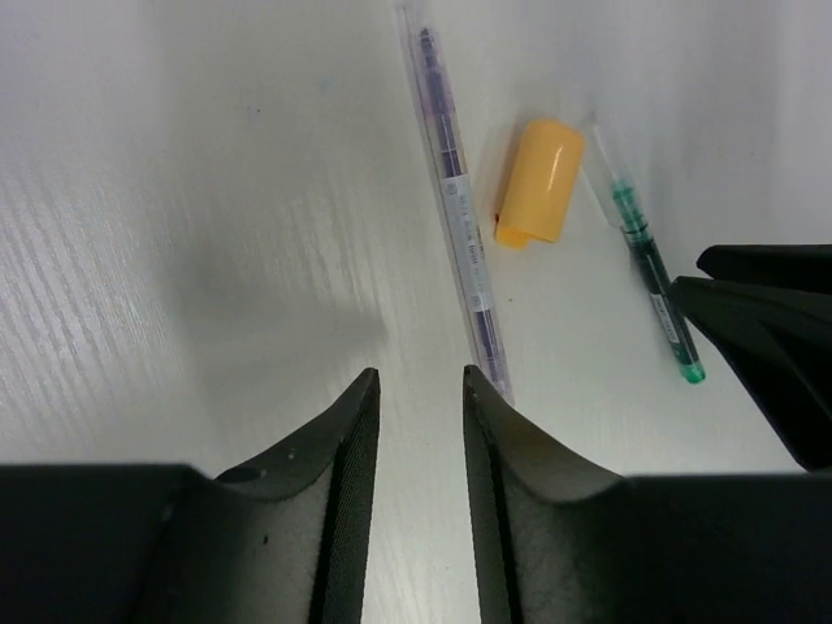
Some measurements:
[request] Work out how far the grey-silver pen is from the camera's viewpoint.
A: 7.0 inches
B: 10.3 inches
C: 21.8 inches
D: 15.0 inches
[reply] A: 7.0 inches
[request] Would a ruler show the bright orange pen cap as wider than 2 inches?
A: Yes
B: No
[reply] B: No
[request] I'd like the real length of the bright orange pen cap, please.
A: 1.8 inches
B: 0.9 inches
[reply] A: 1.8 inches
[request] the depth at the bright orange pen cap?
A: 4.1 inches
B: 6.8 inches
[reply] B: 6.8 inches
